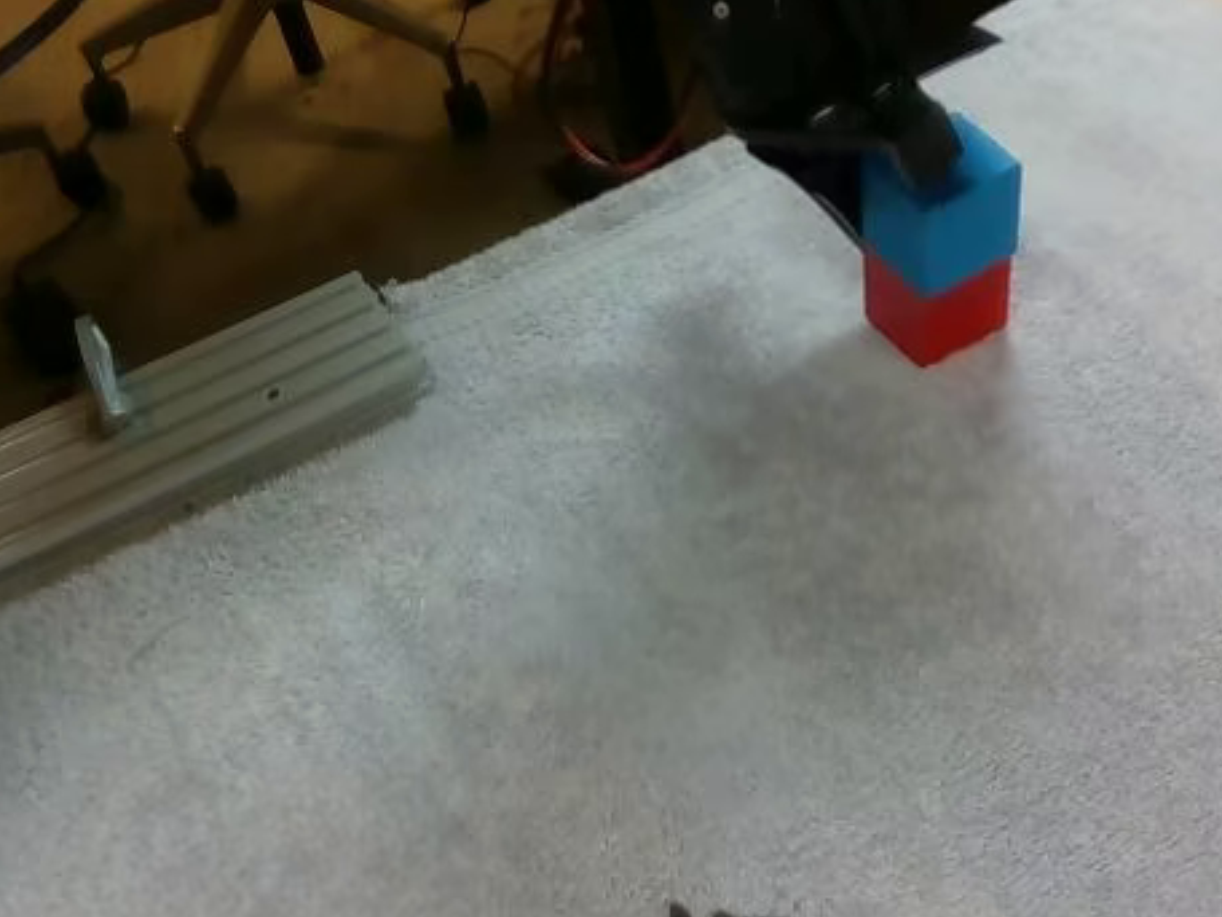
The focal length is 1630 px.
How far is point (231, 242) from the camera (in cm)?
211.8
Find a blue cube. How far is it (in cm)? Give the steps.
Location: (939, 234)
Edge pixels: (867, 243), (1019, 170)
Apparent size = √((1019 − 867)² + (243 − 170)²) = 169 px
Actual size ≈ 5.8 cm
Depth = focal length × actual size / apparent size = 1630 × 5.8 / 169 = 55.9 cm
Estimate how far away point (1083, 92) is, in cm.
69.8
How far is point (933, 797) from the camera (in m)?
0.476
